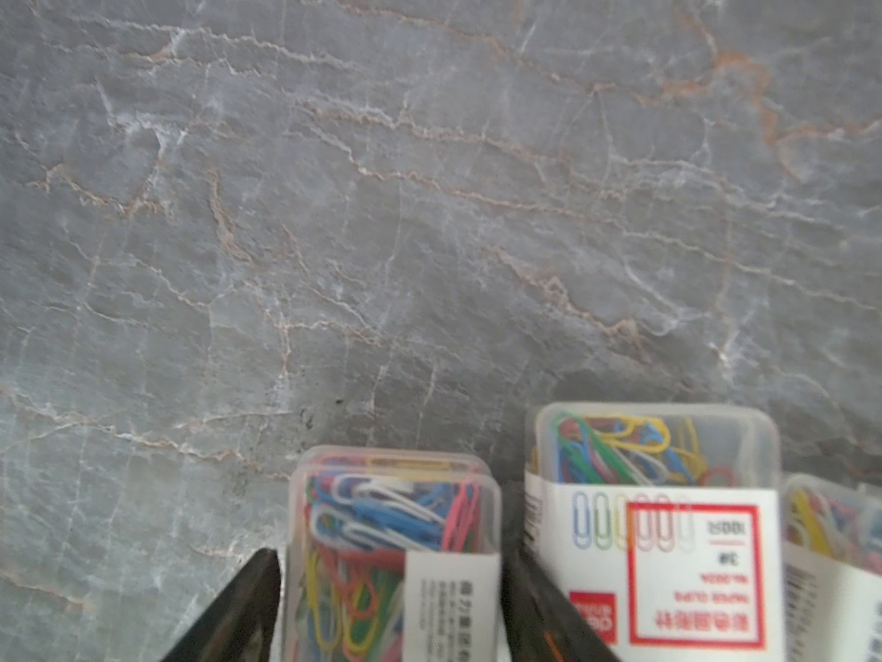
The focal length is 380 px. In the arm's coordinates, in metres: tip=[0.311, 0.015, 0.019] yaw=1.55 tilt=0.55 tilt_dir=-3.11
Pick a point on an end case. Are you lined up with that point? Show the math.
End case: pixel (382, 509)
Where the gripper would land: (392, 562)
Gap right in the picture ≈ -0.002 m
Gap up in the picture ≈ 0.017 m
Picture right, in the arm's axes = (cos(yaw), sin(yaw)) = (cos(1.55), sin(1.55)) = (0.021, 1.000)
Picture up, in the arm's axes = (-sin(yaw), cos(yaw)) = (-1.000, 0.021)
Move = gap right × picture right + gap up × picture up = -0.002 × (0.021, 1.000) + 0.017 × (-1.000, 0.021) = (-0.017, -0.002) m
Target = tip + move = (0.311, 0.015) + (-0.017, -0.002) = (0.294, 0.013) m
Distance to move = √((-0.017)² + (-0.002)²) = 0.017 m
Lined up (within 0.02 m)? 0.017 < 0.02, so yes
